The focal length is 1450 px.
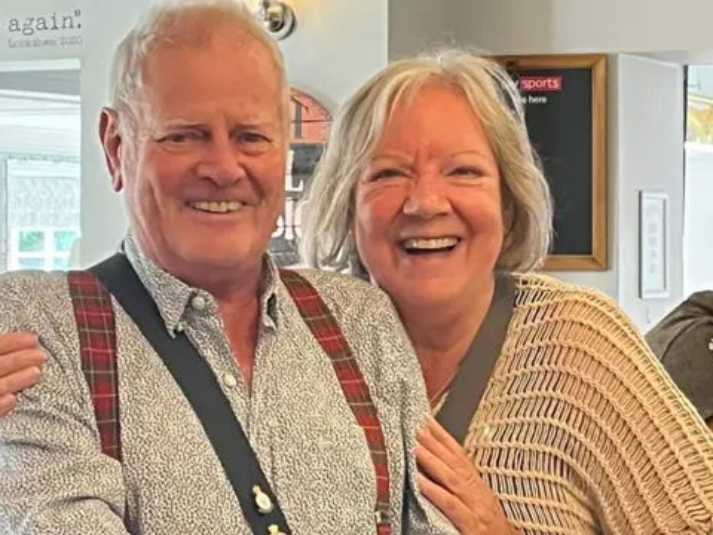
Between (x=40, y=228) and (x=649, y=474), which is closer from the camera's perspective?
(x=649, y=474)

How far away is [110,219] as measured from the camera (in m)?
4.94

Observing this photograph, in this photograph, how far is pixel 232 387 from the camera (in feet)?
5.13

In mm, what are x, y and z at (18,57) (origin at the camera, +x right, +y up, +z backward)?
(-1216, 756, -5219)

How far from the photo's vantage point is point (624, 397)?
1.97 m

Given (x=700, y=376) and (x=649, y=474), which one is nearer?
(x=649, y=474)

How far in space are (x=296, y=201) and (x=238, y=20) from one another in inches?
112

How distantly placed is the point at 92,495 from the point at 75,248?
441 cm

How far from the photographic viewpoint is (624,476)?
1962 mm

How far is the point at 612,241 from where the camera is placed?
4580 millimetres

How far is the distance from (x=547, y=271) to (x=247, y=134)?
3.14 m

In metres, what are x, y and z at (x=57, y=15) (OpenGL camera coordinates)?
(-1.05, 0.89, -5.10)

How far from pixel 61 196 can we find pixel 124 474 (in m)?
11.0

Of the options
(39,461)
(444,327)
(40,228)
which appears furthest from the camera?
(40,228)

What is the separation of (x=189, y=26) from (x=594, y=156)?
10.3ft

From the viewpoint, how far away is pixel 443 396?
6.59 feet

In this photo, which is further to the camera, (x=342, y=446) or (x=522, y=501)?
(x=522, y=501)

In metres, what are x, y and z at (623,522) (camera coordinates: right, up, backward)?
(0.36, -0.35, -1.97)

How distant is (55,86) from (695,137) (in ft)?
12.6

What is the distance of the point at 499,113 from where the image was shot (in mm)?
2079

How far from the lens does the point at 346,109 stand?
2145 millimetres

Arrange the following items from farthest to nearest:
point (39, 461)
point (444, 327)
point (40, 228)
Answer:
point (40, 228)
point (444, 327)
point (39, 461)

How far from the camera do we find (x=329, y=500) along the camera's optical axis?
1.54 metres
